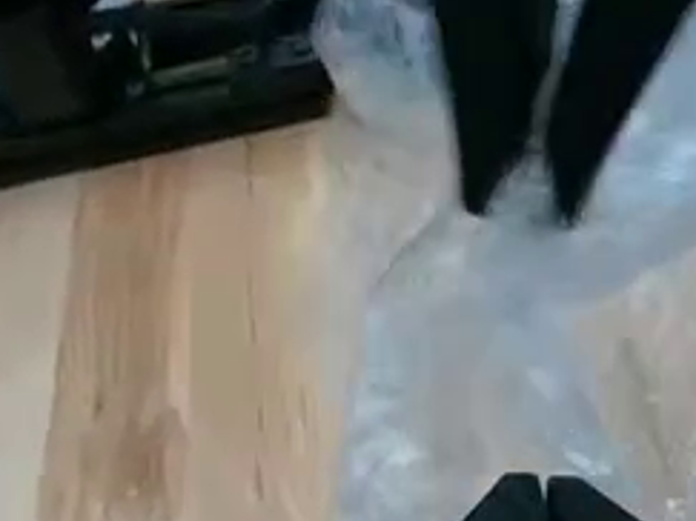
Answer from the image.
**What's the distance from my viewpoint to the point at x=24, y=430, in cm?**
31.2cm.

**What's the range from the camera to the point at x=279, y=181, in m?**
0.366m.

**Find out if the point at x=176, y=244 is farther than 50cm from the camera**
No.

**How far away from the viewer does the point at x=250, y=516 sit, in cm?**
27.1cm.

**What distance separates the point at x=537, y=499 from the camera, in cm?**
9.5cm.

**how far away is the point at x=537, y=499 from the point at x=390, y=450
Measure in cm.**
18.3cm.

